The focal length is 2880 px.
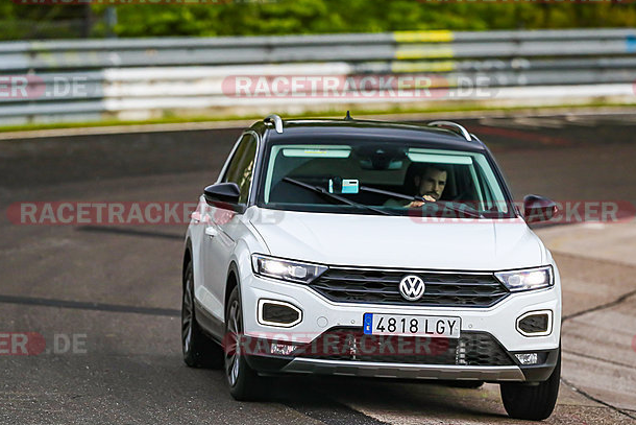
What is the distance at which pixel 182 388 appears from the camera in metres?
18.3

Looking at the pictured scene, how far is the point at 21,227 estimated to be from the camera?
30965mm

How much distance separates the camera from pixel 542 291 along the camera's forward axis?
16934mm

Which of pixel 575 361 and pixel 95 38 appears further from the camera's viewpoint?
pixel 95 38

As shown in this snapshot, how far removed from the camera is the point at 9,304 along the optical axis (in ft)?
78.7

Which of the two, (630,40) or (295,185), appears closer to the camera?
(295,185)

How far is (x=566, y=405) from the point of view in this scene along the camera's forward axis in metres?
19.7

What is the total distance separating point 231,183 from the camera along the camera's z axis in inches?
749

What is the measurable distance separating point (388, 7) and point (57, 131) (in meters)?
31.7

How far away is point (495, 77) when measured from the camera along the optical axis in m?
54.9

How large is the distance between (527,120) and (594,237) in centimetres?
1950

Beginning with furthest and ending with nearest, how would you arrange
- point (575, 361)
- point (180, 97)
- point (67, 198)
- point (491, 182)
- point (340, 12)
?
point (340, 12) > point (180, 97) > point (67, 198) > point (575, 361) > point (491, 182)

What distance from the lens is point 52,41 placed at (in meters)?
46.6

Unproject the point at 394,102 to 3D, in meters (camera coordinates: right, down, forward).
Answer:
(1.41, -2.02, 53.01)

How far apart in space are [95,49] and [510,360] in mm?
31527

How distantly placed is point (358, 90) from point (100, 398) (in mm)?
35071

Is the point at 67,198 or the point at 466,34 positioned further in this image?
the point at 466,34

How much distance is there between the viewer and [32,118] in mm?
45920

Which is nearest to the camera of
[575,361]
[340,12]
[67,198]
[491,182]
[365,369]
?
[365,369]

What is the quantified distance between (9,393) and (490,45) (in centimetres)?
3837

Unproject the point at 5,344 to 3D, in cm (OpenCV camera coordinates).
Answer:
(-226, 95, 2088)

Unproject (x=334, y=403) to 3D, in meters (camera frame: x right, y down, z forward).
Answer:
(0.10, 1.16, 17.51)

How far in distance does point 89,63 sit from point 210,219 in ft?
90.9
